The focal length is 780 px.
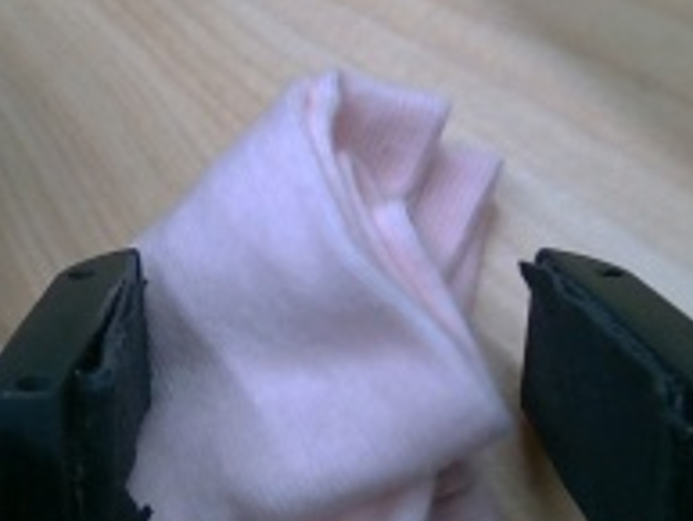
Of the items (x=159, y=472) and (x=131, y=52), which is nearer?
(x=159, y=472)

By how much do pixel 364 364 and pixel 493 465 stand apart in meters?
0.04

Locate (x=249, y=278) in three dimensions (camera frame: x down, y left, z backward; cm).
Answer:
(0.2, 1.1, -8.6)

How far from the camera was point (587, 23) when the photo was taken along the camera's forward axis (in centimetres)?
14.4

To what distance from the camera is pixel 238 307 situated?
0.280 feet

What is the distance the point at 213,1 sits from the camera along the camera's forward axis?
6.27 inches

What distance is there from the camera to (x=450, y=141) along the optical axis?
13.6cm

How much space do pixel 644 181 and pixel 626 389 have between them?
0.213ft

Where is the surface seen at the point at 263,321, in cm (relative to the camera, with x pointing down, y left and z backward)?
(0.7, 0.9, -8.4)

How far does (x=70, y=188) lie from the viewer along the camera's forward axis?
14.2 centimetres

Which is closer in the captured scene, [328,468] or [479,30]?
[328,468]

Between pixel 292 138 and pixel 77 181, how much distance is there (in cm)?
6.8

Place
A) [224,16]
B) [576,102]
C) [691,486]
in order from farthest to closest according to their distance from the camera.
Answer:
[224,16]
[576,102]
[691,486]

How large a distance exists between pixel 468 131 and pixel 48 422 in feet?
0.32

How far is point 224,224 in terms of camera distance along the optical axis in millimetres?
89

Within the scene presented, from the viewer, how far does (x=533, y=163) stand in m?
0.13

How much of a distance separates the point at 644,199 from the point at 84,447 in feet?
0.32

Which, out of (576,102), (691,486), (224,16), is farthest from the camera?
(224,16)

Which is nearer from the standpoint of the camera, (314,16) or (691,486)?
(691,486)

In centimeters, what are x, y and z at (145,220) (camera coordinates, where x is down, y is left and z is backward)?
(-0.7, 3.6, -13.6)

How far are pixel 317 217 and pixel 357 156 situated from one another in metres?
0.02

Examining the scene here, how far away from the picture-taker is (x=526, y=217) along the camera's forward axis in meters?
0.13

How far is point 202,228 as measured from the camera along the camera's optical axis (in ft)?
0.30
